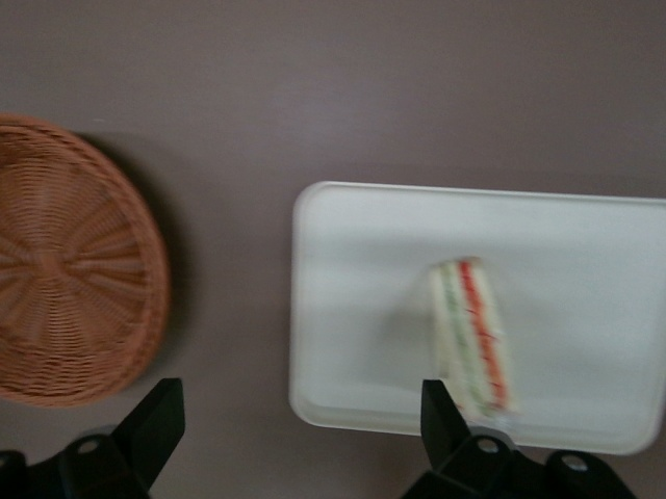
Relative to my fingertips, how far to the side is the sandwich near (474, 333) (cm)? 14.1 centimetres right, more or less.
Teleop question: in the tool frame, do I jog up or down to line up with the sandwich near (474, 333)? It's down.
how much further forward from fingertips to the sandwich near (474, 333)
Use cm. About 20.1 centimetres, forward only.
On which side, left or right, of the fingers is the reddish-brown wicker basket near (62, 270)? It's left for the reddish-brown wicker basket near (62, 270).
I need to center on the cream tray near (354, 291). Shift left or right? right
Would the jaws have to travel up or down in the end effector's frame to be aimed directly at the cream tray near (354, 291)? Move down.
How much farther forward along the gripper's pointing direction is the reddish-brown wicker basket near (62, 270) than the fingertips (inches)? Looks like 10.6 inches.
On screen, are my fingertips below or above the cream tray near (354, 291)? The fingertips appear below the cream tray near (354, 291) in the picture.
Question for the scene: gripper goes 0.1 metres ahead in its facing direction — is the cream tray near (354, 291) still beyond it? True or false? True.
